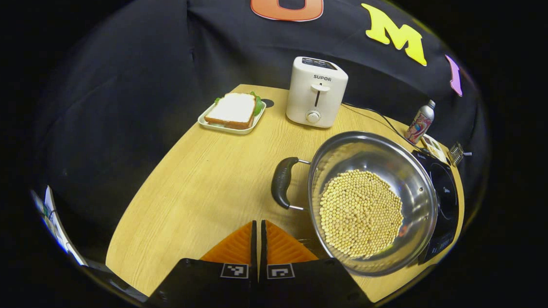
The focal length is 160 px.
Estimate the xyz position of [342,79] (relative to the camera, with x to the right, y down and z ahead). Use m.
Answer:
(0.136, -0.164, 0.249)

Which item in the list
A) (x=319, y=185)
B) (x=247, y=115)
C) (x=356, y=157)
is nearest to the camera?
(x=319, y=185)

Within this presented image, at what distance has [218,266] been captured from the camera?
0.058m

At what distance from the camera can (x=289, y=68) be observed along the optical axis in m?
0.495

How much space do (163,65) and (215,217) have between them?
57.1 cm

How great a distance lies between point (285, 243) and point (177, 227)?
0.161m

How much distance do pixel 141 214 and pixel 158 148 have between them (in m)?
0.474

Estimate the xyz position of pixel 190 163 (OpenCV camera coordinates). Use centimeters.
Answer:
(-14.8, 1.8, 24.5)

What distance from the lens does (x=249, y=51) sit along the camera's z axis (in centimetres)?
45.5

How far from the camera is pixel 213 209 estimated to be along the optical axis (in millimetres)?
192

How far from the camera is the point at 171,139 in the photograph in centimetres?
55.2

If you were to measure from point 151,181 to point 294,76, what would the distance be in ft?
1.139

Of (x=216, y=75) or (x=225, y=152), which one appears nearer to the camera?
(x=225, y=152)

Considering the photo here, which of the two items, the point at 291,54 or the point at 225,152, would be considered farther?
the point at 291,54

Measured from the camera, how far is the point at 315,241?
0.171m

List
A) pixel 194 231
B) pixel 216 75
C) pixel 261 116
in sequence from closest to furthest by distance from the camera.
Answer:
pixel 194 231 < pixel 261 116 < pixel 216 75

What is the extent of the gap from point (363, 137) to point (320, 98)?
0.119 meters

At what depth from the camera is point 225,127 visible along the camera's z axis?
0.301m

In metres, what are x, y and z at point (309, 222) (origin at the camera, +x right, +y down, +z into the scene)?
(0.052, 0.108, 0.195)

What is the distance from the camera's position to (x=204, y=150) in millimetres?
270

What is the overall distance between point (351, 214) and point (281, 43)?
0.594m

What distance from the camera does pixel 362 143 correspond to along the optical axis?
238 millimetres

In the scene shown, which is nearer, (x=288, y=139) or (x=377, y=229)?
(x=377, y=229)
